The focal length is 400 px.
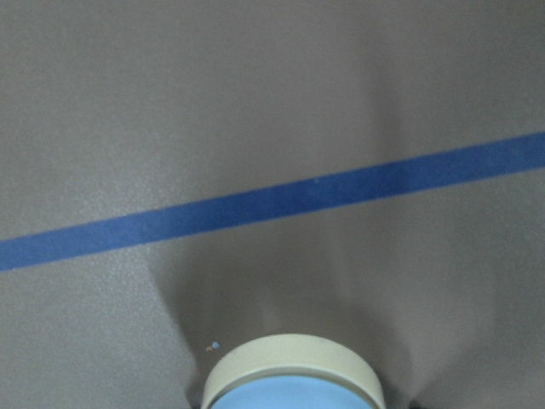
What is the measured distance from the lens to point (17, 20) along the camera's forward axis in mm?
108

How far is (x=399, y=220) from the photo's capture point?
0.129 metres

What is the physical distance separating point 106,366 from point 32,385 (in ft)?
0.119

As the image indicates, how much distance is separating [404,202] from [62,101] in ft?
0.358

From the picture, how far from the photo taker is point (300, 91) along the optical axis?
0.114m

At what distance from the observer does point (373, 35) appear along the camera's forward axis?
10.7 centimetres

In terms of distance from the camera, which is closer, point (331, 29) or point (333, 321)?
point (331, 29)

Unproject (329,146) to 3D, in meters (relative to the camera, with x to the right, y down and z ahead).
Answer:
(0.017, -0.018, 0.120)

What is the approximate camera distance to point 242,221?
0.431ft

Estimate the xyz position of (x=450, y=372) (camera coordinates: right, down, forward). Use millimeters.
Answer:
(70, 66, 155)

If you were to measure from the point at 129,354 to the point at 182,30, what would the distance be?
122 mm

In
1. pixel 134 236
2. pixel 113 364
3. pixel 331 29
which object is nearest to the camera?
pixel 331 29

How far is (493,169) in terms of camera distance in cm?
12.2

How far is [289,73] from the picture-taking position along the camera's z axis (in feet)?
0.367

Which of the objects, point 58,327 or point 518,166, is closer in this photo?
point 518,166

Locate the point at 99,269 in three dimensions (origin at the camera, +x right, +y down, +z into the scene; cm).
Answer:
(-6.2, 2.3, 14.1)

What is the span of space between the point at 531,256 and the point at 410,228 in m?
0.044

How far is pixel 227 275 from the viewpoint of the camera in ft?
0.461

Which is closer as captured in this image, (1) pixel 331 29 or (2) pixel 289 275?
(1) pixel 331 29

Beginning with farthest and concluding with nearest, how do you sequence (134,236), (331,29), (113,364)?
1. (113,364)
2. (134,236)
3. (331,29)

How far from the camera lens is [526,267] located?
0.136 m

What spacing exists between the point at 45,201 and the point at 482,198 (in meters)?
0.142
